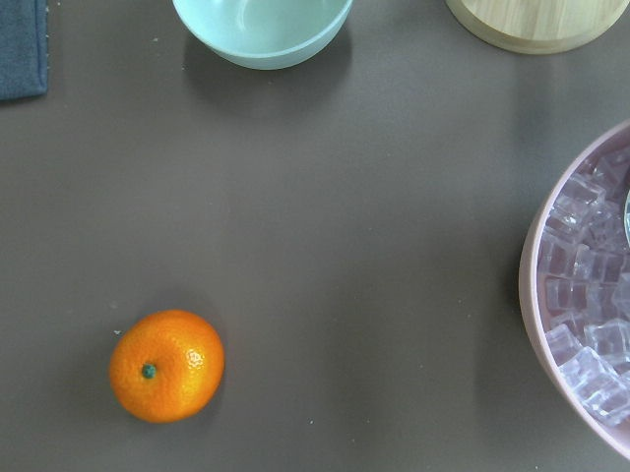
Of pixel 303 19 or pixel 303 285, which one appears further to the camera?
pixel 303 19

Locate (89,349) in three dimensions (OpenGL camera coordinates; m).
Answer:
(-0.173, -0.088, -0.347)

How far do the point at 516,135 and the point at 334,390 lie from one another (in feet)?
0.761

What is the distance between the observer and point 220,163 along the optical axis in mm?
359

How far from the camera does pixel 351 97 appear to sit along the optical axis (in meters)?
0.356

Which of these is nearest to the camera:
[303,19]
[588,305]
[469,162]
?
[588,305]

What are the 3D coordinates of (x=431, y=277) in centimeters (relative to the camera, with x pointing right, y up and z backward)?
(8.4, -3.2, -33.2)

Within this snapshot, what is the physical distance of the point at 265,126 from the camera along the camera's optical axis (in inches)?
14.16

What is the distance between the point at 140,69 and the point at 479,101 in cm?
27.4

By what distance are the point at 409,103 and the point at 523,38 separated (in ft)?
0.312

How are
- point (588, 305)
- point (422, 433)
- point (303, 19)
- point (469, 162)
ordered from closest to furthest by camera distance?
point (588, 305) → point (422, 433) → point (469, 162) → point (303, 19)

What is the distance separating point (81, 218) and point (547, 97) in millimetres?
373

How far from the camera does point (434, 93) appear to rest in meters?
0.351

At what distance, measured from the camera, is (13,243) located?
365 mm

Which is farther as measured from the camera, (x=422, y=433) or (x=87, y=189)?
(x=87, y=189)

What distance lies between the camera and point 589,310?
0.284 meters

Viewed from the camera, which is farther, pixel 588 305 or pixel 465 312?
pixel 465 312

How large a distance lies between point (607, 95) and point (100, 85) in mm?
399

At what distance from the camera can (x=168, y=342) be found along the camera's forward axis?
28.9 cm

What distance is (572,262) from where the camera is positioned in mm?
294

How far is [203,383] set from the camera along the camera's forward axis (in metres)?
0.293

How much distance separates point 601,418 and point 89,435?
34.2 cm

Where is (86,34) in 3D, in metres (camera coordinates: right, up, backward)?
(-0.195, 0.170, -0.385)
